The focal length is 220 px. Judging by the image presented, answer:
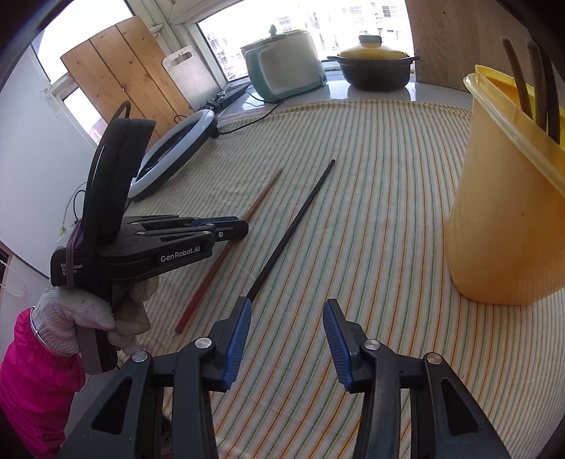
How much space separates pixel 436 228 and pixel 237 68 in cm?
76.1

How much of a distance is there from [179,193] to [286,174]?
179 mm

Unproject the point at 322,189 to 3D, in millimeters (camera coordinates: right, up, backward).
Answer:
(41, 60, -224)

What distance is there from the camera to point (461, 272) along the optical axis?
0.379ft

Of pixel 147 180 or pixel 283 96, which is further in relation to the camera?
pixel 283 96

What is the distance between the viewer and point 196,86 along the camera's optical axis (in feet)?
1.662

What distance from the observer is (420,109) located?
0.835 feet

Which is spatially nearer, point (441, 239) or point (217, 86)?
point (441, 239)

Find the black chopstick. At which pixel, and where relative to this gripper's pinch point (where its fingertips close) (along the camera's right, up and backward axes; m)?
(293, 226), offset (0.008, 0.055, -0.078)

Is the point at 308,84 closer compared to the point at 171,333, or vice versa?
the point at 171,333

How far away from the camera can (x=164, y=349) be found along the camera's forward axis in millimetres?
182

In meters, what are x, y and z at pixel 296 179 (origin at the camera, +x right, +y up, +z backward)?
(0.014, 0.076, -0.244)

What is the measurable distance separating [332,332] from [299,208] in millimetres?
150

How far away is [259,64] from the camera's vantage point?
308mm

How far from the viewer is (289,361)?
0.487ft

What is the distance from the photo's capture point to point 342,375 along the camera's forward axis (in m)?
0.072

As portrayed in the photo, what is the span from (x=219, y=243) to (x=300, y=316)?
0.392ft

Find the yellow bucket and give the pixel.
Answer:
(501,226)

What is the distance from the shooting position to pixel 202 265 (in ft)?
0.725
